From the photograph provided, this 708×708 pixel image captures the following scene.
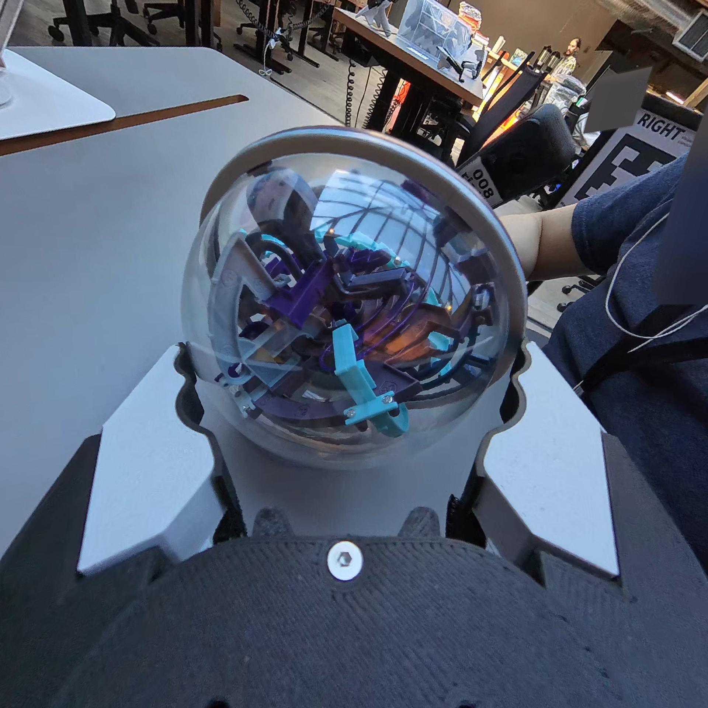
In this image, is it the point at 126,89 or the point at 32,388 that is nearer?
the point at 32,388

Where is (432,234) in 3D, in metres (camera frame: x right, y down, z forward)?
(0.029, -0.044, 0.111)

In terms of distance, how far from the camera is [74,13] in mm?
1567

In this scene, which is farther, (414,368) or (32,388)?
(32,388)

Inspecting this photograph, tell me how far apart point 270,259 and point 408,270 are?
0.05 m

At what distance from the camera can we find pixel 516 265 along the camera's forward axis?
110mm

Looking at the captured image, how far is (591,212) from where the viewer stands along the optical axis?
37.0 centimetres

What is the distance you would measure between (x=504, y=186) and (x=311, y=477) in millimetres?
260

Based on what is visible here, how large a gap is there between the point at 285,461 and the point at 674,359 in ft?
1.01

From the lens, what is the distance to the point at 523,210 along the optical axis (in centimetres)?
366.1

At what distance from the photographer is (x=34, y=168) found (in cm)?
26.9

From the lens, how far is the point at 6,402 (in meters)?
0.17

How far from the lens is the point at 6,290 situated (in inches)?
7.89

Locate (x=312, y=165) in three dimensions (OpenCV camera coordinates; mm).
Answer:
(-15, -68, 107)

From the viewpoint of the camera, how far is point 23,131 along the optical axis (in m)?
0.28

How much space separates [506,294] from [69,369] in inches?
9.88

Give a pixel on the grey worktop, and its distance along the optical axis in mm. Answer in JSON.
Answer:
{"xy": [96, 268], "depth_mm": 235}

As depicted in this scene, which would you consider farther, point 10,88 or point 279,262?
point 10,88
